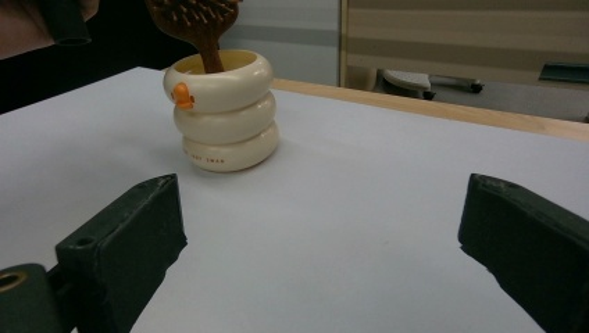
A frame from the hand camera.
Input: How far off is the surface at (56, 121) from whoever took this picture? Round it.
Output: Roughly 0.43 m from the viewpoint.
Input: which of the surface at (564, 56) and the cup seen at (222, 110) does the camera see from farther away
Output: The more distant is the surface at (564, 56).
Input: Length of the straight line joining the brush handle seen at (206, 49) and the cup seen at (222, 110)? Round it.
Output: 0.06 m or so.
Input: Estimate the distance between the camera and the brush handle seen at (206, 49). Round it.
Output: About 0.28 m from the camera.
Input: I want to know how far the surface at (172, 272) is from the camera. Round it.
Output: Estimated at 0.21 m.
